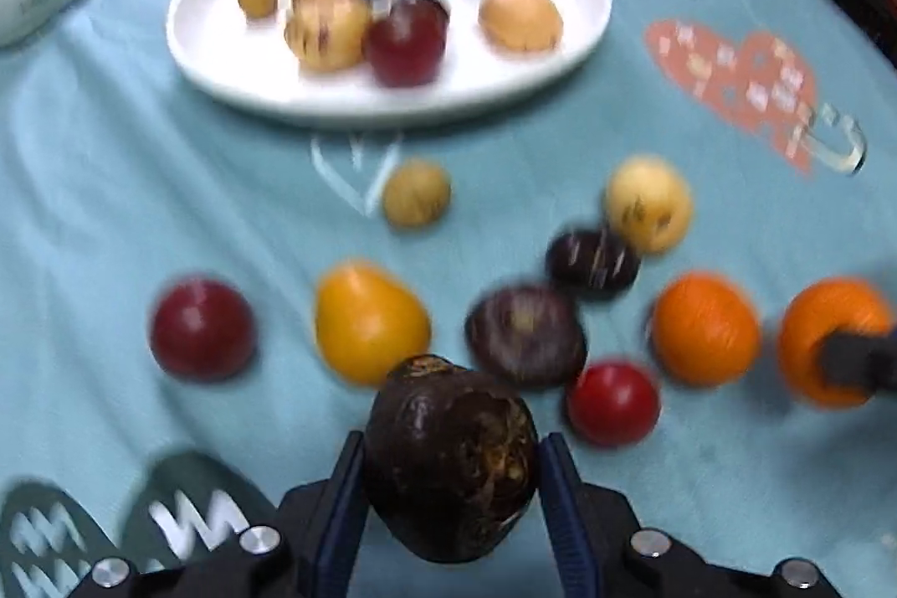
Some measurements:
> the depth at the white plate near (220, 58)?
23cm
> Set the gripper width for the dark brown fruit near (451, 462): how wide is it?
4cm
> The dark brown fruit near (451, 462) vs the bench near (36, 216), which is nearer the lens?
the dark brown fruit
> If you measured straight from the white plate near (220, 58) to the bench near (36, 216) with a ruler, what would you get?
13cm
